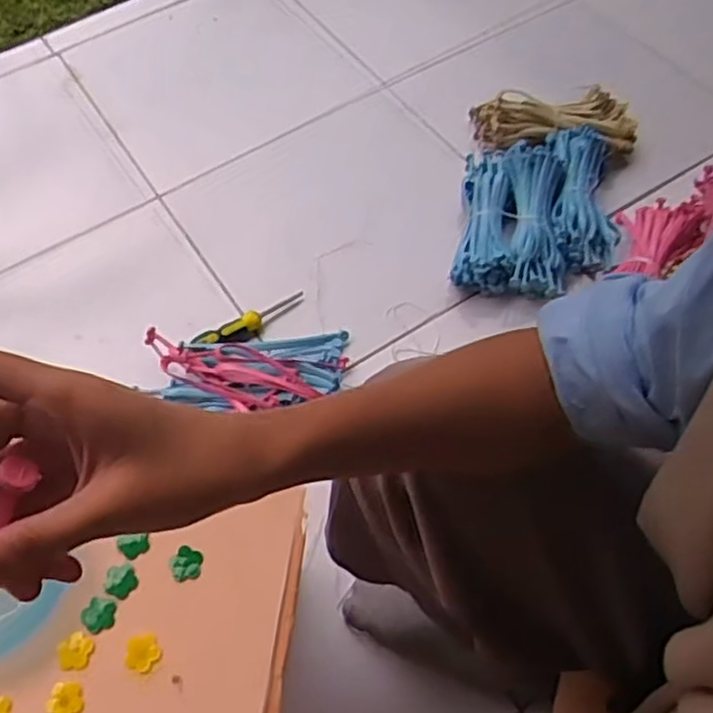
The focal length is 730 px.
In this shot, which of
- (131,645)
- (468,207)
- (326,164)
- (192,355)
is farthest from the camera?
(326,164)

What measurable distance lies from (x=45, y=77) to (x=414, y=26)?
0.716 meters

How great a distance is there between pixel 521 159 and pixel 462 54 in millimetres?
284

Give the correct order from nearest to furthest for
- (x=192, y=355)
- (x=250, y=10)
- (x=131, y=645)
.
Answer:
(x=131, y=645) < (x=192, y=355) < (x=250, y=10)

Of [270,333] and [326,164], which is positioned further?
[326,164]

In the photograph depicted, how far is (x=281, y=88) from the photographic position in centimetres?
130.6

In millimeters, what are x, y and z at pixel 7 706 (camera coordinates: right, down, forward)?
(-225, 226, 469)

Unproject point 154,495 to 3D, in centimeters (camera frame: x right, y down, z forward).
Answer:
(-7.0, 4.8, 25.3)

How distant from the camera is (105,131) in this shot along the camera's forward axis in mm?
1108

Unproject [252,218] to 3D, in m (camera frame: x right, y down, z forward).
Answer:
(-0.163, -0.215, 1.133)

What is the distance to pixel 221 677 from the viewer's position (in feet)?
1.557

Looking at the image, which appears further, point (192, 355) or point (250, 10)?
point (250, 10)

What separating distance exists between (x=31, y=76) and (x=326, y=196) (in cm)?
50.3

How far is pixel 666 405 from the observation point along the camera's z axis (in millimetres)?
333

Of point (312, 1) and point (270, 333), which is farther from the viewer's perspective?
point (312, 1)

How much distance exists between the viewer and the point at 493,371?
35.6 centimetres

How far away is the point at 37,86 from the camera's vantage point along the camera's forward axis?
115.5 centimetres

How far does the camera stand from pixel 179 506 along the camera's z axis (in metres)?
0.259

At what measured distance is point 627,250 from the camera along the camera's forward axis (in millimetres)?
912

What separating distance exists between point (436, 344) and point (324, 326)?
13.8cm

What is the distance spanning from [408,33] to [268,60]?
1.158 feet

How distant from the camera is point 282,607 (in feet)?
1.596

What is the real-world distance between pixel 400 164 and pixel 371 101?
0.358 ft
